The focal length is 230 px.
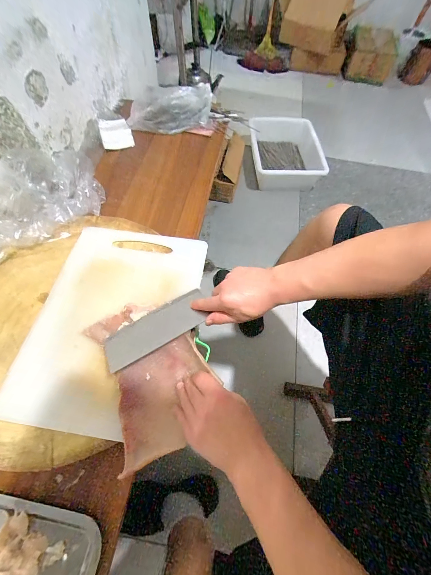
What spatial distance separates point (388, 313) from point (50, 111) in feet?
2.949

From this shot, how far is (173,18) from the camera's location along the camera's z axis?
961 mm

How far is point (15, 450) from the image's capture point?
334 millimetres

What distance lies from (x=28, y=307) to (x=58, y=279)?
2.83 inches

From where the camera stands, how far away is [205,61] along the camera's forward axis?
1.180 m

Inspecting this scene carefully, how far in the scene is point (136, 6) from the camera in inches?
33.74

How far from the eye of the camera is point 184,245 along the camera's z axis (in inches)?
19.48

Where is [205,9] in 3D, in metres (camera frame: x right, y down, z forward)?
(-0.064, -1.770, 1.486)

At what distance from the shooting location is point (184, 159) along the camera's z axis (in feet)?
2.863

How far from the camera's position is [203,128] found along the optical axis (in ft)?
2.584

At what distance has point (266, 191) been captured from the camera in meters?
1.095

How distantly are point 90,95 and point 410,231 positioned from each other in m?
0.926

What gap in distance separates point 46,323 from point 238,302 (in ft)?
1.113

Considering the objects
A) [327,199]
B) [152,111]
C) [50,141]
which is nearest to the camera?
[50,141]

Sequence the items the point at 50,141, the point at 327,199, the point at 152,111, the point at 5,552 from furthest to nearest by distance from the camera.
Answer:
the point at 327,199, the point at 152,111, the point at 50,141, the point at 5,552

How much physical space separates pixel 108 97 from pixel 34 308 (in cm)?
77.5

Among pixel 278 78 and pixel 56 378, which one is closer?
pixel 56 378

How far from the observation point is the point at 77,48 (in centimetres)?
63.9

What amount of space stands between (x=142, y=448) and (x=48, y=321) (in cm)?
27.0

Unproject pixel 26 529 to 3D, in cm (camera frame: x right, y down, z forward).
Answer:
(-27.4, 35.0, 33.8)

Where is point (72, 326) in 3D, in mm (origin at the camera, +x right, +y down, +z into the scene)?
(-253, 69, 412)

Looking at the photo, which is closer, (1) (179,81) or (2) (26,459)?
(2) (26,459)
